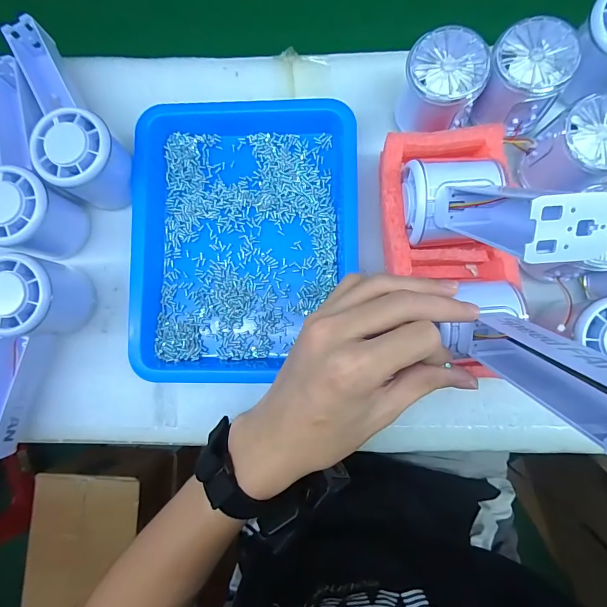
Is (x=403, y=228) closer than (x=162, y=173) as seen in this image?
Yes

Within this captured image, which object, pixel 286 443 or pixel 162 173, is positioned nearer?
pixel 286 443

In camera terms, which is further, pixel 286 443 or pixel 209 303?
pixel 209 303

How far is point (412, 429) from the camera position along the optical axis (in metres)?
0.288

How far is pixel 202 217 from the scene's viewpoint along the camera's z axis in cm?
30.4

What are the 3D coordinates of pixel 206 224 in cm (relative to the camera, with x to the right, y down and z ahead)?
(-8.2, -6.6, 30.4)

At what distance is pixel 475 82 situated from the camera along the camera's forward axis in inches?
9.77

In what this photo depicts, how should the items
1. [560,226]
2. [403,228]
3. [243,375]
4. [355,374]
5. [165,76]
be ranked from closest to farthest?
[560,226] → [355,374] → [403,228] → [243,375] → [165,76]

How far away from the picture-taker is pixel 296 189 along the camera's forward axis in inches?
11.85

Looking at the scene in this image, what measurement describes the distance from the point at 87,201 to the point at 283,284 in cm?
17.4

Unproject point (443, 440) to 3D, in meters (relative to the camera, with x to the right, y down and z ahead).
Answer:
(0.111, 0.109, 0.287)

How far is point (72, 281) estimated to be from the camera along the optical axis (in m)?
0.295

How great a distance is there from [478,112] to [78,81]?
0.333 m

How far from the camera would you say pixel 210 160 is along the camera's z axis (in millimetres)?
308

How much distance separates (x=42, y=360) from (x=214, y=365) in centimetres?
13.8

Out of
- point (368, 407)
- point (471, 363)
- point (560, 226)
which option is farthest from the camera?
point (471, 363)

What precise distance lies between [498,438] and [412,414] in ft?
0.220

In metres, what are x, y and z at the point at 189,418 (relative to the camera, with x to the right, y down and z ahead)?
(-0.095, 0.096, 0.302)

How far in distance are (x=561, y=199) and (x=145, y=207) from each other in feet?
0.889

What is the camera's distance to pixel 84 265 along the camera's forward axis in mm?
305

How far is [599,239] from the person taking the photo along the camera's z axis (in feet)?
0.466

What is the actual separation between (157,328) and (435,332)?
215 mm

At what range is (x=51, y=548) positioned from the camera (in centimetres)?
68.6
